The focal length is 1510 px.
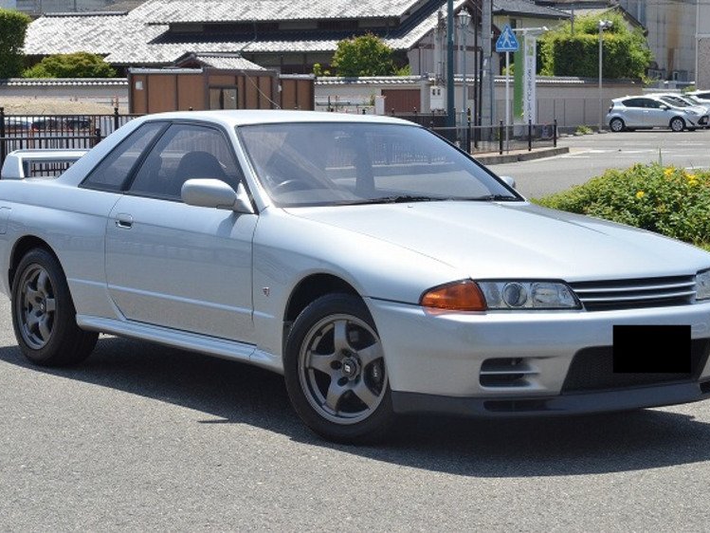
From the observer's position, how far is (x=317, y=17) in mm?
72326

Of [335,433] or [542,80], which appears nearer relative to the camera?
[335,433]

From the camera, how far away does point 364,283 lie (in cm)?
648

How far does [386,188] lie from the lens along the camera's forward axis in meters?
7.64

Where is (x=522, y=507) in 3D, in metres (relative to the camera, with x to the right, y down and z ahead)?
(0.62, 0.89, 5.59)

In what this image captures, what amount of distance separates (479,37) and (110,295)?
69.2 m

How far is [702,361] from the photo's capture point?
6607 millimetres

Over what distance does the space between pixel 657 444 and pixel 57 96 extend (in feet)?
207

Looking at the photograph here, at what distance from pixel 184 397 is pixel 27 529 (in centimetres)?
254

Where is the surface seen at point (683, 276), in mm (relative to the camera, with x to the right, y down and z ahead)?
(1431, 43, 6565)

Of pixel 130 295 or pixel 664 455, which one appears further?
pixel 130 295

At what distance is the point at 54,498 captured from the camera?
227 inches

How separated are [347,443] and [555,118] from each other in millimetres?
63119

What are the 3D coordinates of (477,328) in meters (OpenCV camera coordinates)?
(0.49, 0.25, 6.10)

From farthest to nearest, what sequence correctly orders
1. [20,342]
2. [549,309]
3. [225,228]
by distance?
[20,342]
[225,228]
[549,309]

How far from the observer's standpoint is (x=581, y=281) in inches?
246

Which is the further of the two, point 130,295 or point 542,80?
point 542,80

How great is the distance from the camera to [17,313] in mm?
8794

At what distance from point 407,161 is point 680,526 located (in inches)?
123

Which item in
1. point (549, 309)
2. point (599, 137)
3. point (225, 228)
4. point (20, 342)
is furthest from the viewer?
point (599, 137)

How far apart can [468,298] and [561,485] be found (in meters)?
0.84

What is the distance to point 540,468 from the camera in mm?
6261

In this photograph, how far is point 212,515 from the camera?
5.50 meters
